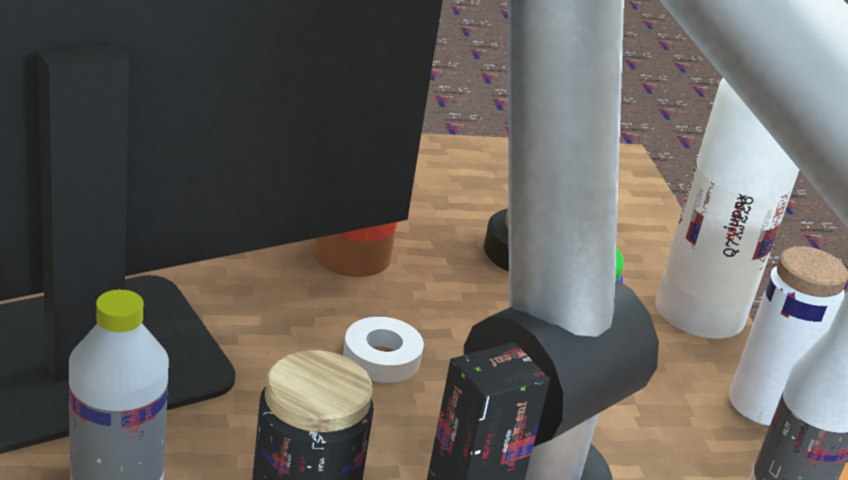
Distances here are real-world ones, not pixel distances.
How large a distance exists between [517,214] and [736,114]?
1.080 ft

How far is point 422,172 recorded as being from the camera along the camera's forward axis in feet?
4.439

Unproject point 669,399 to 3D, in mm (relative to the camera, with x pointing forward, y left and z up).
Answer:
(1076, -213, -139)

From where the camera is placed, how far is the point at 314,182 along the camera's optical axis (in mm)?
1034

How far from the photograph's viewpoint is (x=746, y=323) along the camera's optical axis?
1194 mm

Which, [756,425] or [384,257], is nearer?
[756,425]

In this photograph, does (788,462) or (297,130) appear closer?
(788,462)

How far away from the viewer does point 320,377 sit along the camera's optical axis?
850mm

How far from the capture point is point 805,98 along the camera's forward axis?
0.621 meters

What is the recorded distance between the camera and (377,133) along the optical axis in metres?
1.042

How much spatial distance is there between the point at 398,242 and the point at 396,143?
7.40 inches

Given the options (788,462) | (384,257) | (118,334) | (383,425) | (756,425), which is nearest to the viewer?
(118,334)

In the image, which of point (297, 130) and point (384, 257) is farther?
point (384, 257)

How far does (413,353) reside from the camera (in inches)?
41.25

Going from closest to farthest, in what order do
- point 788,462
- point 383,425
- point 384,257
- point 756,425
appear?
point 788,462, point 383,425, point 756,425, point 384,257

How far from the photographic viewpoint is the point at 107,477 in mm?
854

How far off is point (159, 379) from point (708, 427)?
478mm

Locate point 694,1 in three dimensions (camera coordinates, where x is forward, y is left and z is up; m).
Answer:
(0.657, -0.144, 0.127)

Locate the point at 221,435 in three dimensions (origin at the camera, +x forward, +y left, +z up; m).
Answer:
(0.957, 0.157, -0.151)

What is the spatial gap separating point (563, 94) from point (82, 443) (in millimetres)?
401

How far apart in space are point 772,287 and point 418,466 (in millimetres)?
323

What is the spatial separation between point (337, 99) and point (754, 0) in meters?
0.436

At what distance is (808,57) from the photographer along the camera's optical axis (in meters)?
0.621
